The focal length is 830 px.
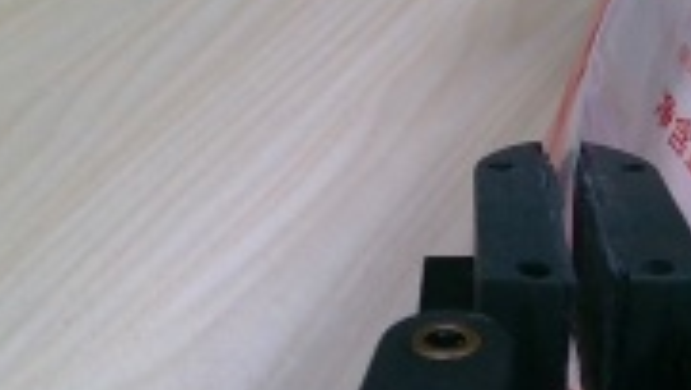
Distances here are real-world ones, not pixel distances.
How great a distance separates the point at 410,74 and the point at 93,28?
0.13m

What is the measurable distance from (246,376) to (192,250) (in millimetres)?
52

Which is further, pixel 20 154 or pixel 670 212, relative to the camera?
pixel 20 154

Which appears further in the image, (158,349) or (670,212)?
(158,349)

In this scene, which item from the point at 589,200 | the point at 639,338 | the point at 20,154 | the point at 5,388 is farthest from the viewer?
the point at 20,154

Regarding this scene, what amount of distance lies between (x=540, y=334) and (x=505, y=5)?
0.32 m

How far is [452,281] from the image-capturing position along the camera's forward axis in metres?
0.10

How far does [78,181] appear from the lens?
320 millimetres

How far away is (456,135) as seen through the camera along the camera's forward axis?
33.1cm

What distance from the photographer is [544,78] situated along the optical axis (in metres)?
0.35

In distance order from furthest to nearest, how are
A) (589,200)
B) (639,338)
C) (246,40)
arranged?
(246,40), (589,200), (639,338)

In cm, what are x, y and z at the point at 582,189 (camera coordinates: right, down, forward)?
(3.3, -0.1, 11.1)

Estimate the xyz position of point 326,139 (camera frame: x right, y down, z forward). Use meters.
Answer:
(-0.006, -0.021, 0.330)

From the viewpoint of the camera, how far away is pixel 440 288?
100 millimetres

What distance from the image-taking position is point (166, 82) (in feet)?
1.15

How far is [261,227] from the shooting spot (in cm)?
30.6

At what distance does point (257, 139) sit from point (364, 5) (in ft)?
0.29

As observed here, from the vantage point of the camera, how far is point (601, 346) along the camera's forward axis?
0.284 ft

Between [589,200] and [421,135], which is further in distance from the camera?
[421,135]

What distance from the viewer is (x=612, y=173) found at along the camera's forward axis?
0.360 feet

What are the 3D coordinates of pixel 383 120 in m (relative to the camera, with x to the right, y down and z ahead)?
(0.016, -0.030, 0.336)

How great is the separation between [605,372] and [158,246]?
23.4 cm

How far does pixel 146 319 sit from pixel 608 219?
0.710 ft
